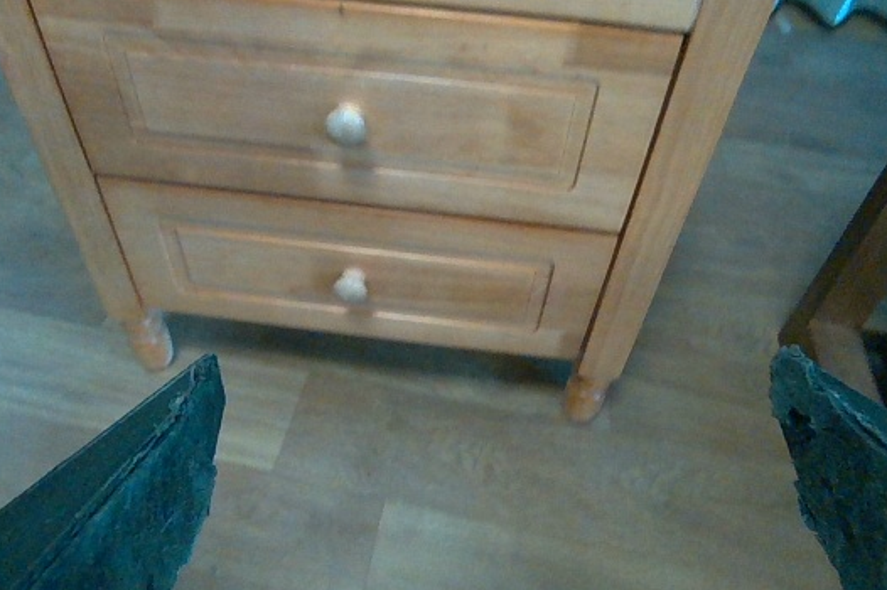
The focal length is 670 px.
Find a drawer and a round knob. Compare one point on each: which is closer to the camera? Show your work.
Drawer: at (226, 255), depth ≈ 51.1 cm
Round knob: at (348, 128), depth ≈ 40.3 cm
Comparison: 40.3 < 51.1
Closer to the camera: round knob
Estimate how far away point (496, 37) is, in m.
0.37
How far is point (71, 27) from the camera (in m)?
0.39
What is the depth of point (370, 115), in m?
0.41
